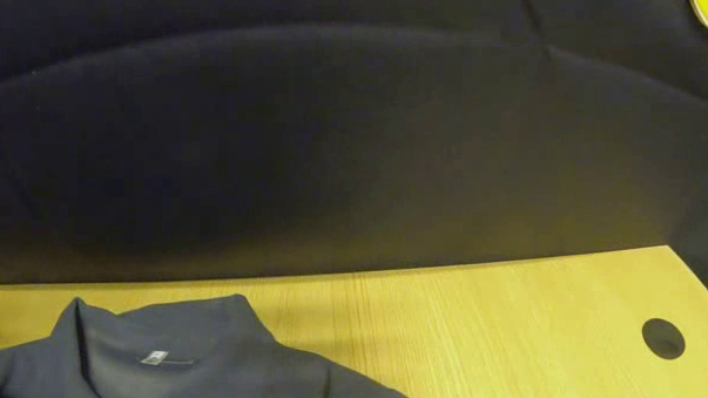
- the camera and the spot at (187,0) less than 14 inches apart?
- Yep
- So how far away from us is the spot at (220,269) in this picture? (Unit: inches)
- 11.9 inches
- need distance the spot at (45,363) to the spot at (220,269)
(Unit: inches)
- 7.3 inches
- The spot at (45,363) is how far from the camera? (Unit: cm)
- 20.1 centimetres
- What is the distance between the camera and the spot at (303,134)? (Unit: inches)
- 8.4 inches
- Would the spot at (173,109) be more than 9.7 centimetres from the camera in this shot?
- Yep
